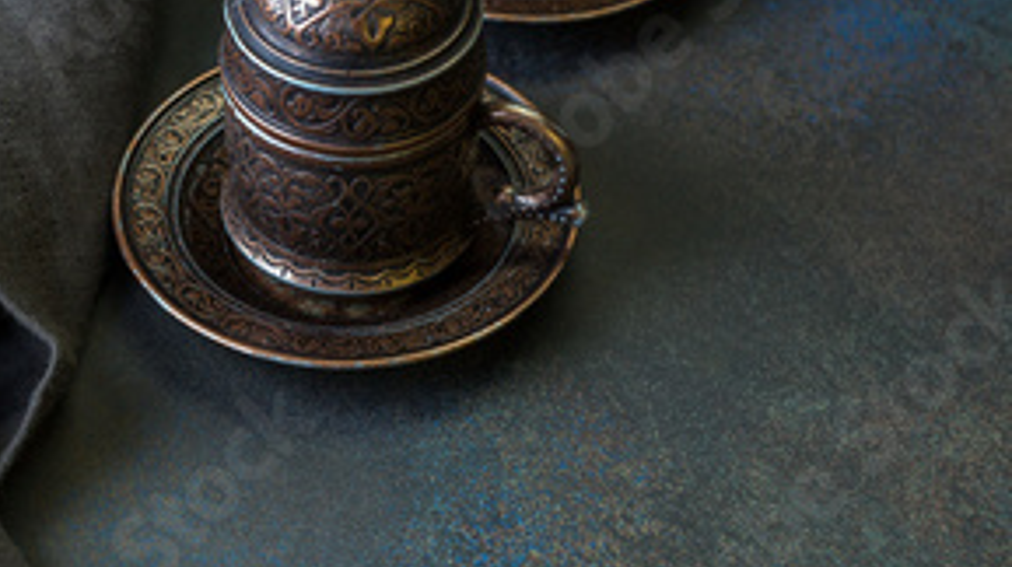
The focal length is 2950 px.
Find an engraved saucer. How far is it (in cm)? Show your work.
Location: (288, 313)
Edges: (113, 222), (548, 285)
Span in pixels = √((548 − 113)² + (285 − 222)²) = 440 px
Actual span ≈ 11.0 cm
Distance = focal length × actual span / span in pixels = 2950 × 11.0 / 440 = 73.8 cm
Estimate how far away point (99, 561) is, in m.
0.694
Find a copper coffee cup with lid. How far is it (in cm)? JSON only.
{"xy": [362, 103], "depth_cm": 70.1}
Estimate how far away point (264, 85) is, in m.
0.707
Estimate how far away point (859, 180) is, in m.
0.792
